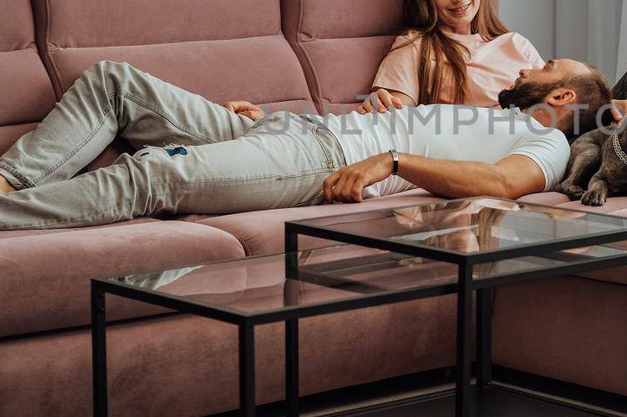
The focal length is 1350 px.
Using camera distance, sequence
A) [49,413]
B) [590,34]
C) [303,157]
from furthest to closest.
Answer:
1. [590,34]
2. [303,157]
3. [49,413]

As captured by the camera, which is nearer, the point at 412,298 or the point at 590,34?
the point at 412,298

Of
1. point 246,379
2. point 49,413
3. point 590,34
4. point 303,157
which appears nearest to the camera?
point 246,379

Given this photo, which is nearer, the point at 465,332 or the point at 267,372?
the point at 465,332

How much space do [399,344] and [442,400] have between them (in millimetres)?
411

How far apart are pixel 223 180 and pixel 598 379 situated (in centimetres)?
99

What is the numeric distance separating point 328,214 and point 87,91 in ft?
2.27

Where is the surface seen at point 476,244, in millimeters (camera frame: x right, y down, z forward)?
(289, 65, 2391)

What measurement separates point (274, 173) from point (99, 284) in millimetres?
994

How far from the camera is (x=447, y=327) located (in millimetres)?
3268

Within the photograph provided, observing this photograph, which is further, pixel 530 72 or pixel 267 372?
pixel 530 72

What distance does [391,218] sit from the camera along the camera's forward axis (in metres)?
2.74

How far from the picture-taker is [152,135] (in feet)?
11.1

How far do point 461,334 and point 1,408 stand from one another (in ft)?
3.11

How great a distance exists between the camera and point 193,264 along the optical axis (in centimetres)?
283

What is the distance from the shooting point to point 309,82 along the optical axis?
383 cm

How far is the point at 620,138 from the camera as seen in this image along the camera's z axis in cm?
331

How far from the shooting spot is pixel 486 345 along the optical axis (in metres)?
2.98

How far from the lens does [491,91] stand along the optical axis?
392 cm

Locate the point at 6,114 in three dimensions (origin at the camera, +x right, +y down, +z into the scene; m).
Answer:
(-0.74, -0.23, 3.38)

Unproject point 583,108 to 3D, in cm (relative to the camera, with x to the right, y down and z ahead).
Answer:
(74, -27, 367)

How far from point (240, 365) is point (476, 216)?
783 millimetres

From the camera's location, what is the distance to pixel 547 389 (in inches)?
130
